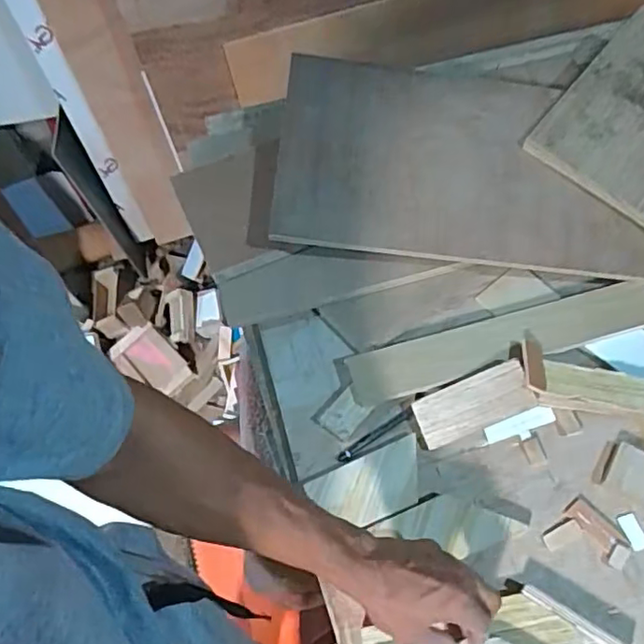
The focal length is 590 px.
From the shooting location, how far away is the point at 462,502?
0.587 meters

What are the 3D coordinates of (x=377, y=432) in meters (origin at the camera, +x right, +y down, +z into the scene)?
(0.062, 0.124, 0.644)

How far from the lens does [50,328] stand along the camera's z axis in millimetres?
292

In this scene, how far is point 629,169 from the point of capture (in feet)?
2.325

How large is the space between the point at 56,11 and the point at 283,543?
1281 mm

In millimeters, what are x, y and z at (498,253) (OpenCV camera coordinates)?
(202, -76, 665)

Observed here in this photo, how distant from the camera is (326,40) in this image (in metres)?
1.305

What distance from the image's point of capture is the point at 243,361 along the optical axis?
2.651ft

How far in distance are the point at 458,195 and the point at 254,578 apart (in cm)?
52.0

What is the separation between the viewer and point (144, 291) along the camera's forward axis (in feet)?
5.345

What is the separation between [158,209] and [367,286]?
1.034m

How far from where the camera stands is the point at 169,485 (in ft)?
1.239

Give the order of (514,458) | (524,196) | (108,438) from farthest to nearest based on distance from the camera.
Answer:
1. (524,196)
2. (514,458)
3. (108,438)

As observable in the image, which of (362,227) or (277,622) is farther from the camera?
(277,622)

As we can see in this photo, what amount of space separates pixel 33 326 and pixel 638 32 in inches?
34.82

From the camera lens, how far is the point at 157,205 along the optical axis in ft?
5.247

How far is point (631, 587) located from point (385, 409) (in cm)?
30.8

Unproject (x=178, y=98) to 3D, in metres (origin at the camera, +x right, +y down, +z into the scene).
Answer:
(-0.298, -0.465, 1.329)

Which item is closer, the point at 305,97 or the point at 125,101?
the point at 305,97

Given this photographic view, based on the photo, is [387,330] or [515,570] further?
[387,330]

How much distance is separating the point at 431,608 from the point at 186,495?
0.218m

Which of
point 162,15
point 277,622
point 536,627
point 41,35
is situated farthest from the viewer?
point 41,35

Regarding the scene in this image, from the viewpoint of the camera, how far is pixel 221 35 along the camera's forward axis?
4.066 feet
